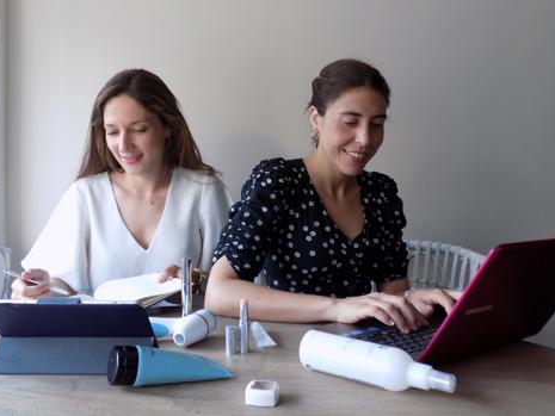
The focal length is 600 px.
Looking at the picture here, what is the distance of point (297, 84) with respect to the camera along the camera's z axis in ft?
5.93

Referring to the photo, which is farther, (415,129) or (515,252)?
(415,129)

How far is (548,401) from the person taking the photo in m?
0.75

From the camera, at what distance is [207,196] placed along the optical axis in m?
1.63

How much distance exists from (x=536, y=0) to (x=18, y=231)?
5.71 feet

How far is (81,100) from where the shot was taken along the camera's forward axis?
1.79 metres

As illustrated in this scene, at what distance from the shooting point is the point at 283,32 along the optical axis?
1.80 meters

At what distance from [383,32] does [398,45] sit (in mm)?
59

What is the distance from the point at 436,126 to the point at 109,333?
1335mm

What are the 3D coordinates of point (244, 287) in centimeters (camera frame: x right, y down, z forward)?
(-6, 15, 111)

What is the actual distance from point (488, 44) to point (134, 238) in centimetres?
121

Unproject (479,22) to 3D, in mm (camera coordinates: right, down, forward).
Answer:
(613, -566, 1825)

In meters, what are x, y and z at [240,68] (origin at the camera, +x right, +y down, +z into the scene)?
(-0.11, -0.42, 1.80)

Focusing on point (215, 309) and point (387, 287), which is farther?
point (387, 287)

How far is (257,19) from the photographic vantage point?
5.88 feet

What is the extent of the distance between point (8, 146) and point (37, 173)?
0.12 m

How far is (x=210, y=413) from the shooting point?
26.9 inches

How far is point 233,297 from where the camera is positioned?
1.10 m

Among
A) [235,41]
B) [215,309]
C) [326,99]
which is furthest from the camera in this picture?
[235,41]

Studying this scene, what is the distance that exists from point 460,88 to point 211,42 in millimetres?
772

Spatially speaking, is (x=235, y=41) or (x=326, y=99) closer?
(x=326, y=99)

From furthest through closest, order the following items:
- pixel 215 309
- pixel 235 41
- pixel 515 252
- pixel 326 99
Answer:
pixel 235 41
pixel 326 99
pixel 215 309
pixel 515 252

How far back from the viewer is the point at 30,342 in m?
0.82
